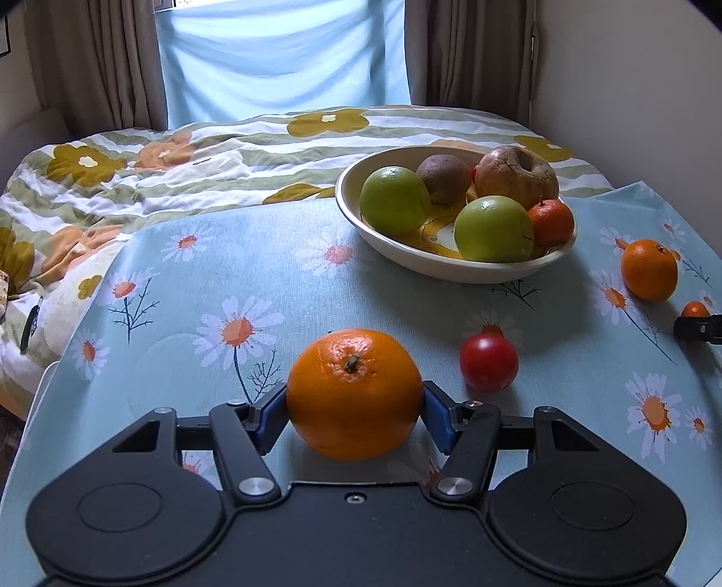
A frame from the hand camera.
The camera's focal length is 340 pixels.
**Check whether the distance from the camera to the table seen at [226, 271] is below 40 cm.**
Yes.

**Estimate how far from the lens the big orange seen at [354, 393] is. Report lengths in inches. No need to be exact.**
Roughly 5 in.

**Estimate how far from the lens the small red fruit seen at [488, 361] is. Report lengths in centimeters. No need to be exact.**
Roughly 16 cm.

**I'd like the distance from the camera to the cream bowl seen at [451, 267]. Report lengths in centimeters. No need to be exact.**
Roughly 19 cm.

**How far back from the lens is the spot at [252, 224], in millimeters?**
Roughly 292 mm.

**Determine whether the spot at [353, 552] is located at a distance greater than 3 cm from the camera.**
Yes.

